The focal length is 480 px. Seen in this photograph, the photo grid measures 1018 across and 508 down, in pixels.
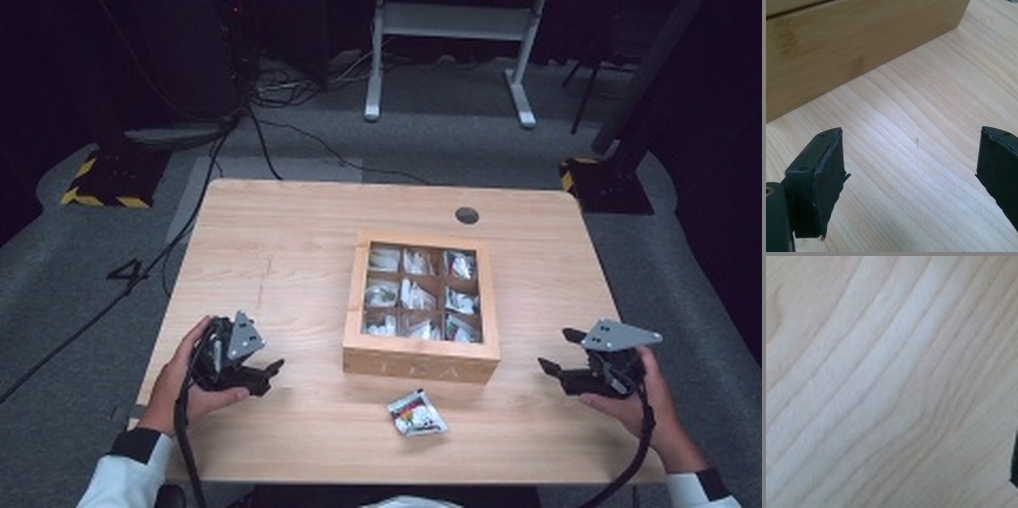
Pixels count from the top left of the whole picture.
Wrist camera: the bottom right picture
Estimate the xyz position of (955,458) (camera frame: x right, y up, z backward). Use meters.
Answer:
(0.018, -0.023, -0.145)

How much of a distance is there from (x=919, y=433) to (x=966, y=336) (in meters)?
0.036

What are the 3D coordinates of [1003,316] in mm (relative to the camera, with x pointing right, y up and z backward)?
(35, 21, -165)

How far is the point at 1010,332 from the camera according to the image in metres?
0.162

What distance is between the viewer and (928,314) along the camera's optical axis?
168 millimetres

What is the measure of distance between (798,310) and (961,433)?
0.074 metres

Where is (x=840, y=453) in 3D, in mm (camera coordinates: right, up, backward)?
(-16, -22, -149)

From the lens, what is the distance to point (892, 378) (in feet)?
0.520

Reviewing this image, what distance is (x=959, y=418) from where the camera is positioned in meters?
0.150

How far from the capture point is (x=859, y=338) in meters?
0.166

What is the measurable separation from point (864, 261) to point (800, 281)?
2.5cm

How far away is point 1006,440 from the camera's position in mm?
146

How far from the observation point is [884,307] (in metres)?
0.171

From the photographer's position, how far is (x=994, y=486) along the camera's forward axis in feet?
0.460

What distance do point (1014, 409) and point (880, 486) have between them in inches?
1.81

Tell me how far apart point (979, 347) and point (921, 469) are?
4.4 centimetres

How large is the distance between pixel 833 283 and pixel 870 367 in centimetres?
3.9

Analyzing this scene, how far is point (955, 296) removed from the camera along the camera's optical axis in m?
0.170
